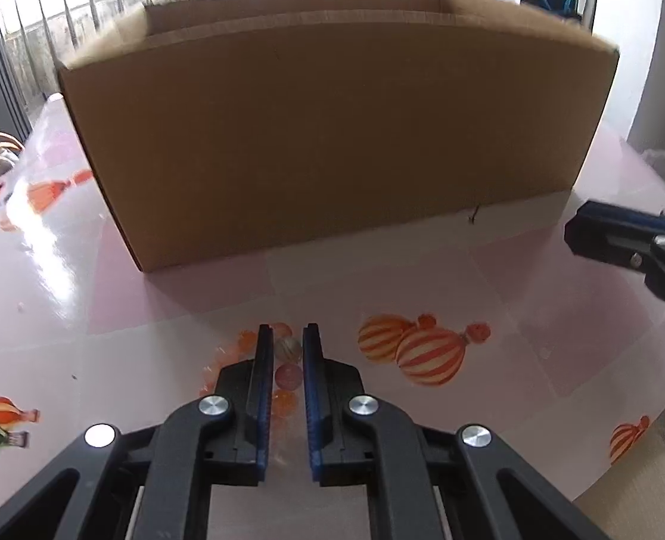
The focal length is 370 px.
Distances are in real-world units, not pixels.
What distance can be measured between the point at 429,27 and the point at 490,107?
5.6 centimetres

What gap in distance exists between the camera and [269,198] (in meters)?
0.158

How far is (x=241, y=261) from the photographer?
7.03 inches

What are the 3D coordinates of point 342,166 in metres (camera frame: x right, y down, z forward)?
(0.005, -0.045, 0.156)

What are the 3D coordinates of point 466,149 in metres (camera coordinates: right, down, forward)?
(0.069, -0.059, 0.168)

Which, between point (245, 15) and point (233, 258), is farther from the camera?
point (245, 15)

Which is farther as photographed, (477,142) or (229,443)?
(477,142)

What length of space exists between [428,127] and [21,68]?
88.31 inches

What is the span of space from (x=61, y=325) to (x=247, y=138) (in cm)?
13.3

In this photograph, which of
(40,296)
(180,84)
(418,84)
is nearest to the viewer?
(180,84)

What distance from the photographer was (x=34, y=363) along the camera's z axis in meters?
0.130

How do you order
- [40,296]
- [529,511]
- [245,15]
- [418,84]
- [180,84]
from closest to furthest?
[529,511] → [180,84] → [418,84] → [40,296] → [245,15]

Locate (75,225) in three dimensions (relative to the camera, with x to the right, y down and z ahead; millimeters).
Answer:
(-167, -28, 196)

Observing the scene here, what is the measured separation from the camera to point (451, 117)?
0.150 metres

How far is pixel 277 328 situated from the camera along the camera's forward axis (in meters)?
0.155

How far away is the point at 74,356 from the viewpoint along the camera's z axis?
0.136 meters

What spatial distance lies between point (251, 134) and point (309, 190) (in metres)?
0.040

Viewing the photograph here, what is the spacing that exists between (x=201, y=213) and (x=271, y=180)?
0.035m

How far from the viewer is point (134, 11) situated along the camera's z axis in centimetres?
19.2

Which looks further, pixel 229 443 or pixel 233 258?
pixel 233 258

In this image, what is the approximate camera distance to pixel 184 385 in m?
0.135

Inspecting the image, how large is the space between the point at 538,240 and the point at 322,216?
0.131 m

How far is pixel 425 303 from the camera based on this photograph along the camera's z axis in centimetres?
16.5
